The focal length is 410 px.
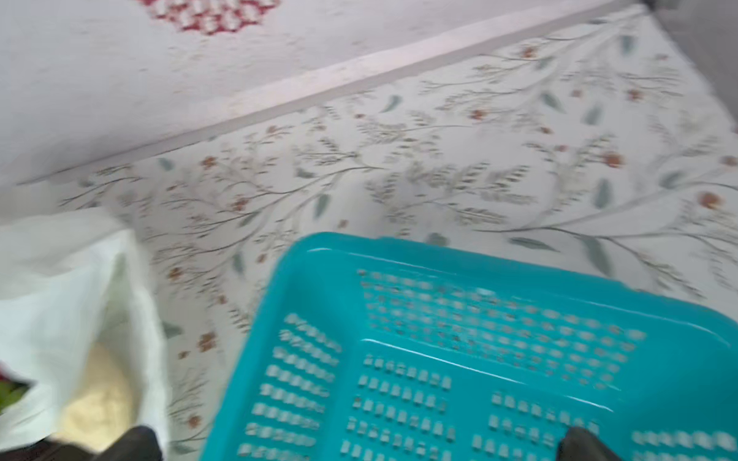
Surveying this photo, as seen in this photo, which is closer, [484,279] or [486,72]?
[484,279]

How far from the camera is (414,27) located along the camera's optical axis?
47.1cm

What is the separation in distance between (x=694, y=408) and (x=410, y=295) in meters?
0.164

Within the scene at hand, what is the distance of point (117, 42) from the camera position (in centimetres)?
43.0

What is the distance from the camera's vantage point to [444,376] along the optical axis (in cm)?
31.8

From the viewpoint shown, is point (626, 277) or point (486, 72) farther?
point (486, 72)

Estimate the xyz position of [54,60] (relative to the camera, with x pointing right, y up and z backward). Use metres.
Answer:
(-0.339, 0.171, -0.432)

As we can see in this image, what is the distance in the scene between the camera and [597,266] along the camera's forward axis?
330 millimetres

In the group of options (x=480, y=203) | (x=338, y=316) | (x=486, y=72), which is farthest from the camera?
(x=486, y=72)

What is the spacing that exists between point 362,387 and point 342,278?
9.5 cm

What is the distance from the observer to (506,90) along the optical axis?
427 millimetres

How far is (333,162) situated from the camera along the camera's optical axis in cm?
43.5

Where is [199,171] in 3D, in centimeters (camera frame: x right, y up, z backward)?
(-19.6, 6.4, -47.1)

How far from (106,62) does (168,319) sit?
27.5 cm

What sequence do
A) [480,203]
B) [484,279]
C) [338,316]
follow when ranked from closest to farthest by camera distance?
[484,279]
[338,316]
[480,203]

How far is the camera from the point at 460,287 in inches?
9.85

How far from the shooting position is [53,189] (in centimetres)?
52.0

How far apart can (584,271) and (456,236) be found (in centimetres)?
10.3

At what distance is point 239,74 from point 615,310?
442 millimetres

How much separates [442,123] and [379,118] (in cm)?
6.9

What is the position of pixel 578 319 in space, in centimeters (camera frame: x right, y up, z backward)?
(12.0, -4.7, -24.1)

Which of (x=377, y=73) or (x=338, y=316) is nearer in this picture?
(x=338, y=316)

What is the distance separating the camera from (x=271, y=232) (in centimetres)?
41.3
